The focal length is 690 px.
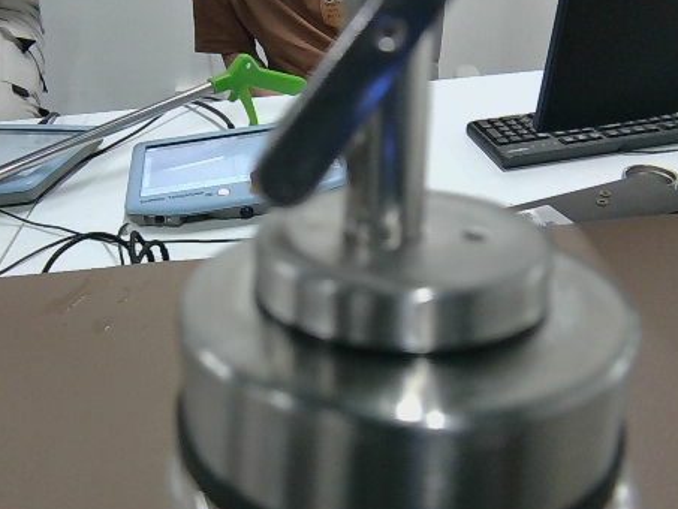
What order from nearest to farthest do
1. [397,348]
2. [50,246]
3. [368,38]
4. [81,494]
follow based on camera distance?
[368,38] → [397,348] → [81,494] → [50,246]

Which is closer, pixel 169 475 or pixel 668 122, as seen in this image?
pixel 169 475

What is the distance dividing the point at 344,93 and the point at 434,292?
2.01 inches

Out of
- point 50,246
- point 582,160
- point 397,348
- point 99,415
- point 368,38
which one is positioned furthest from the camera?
point 582,160

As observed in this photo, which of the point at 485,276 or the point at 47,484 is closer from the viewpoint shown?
the point at 485,276

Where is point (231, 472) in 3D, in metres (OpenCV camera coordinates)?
(-0.027, 0.055, 0.172)

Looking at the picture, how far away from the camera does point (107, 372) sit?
1.563 ft

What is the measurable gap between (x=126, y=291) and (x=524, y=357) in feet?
1.439

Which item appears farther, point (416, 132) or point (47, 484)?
point (47, 484)

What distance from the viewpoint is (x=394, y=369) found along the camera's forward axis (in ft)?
0.543

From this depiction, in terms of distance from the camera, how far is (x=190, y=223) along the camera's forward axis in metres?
0.849

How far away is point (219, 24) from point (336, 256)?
1538mm

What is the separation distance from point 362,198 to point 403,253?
0.69 inches

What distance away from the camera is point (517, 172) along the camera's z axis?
3.032 ft

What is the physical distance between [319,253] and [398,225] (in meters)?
0.022

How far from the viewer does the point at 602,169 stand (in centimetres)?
91.9

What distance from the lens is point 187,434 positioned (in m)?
0.185

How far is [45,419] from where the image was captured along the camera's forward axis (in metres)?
0.439

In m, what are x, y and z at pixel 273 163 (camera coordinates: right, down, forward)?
(-0.014, -0.020, 0.150)

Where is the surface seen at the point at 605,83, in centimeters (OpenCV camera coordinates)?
(25.3, -16.3, 67.2)

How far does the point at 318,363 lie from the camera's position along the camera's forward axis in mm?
166

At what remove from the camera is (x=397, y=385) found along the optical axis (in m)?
0.162

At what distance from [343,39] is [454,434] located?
0.091 metres
